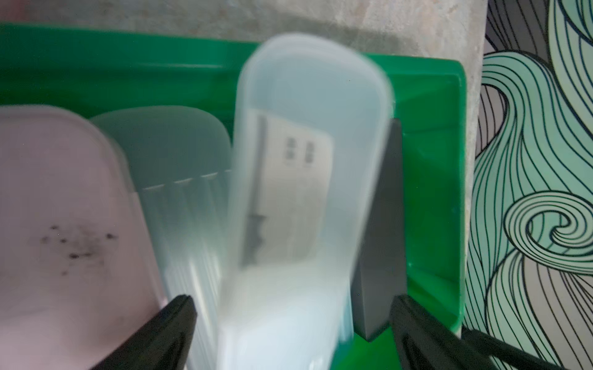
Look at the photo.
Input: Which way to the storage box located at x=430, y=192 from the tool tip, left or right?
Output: Hmm, right.
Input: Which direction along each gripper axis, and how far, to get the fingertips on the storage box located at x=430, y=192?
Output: Shift 15.6 cm to the right, 2.5 cm down and 14.6 cm forward.
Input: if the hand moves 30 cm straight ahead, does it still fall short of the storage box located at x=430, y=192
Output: No.
